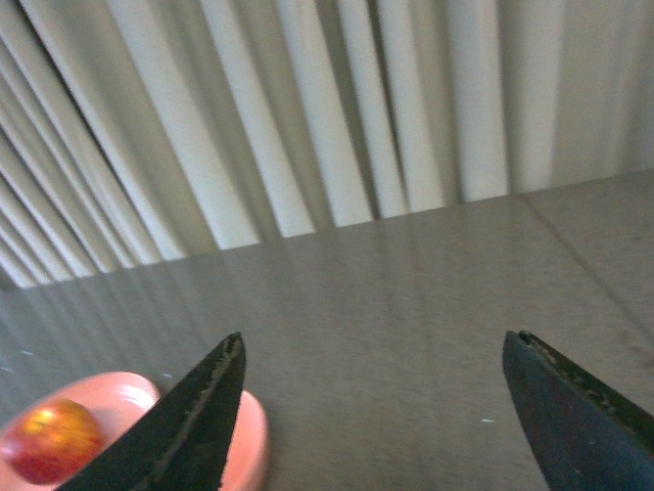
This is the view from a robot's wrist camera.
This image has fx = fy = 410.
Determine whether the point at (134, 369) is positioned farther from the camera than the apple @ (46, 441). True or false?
True.

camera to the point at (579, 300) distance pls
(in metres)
About 0.436 m.

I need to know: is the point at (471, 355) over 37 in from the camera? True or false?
False.

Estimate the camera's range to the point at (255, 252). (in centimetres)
About 71.9 cm.

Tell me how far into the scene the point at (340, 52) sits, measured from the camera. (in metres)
About 0.596 m.

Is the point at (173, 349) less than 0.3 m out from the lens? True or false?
False.

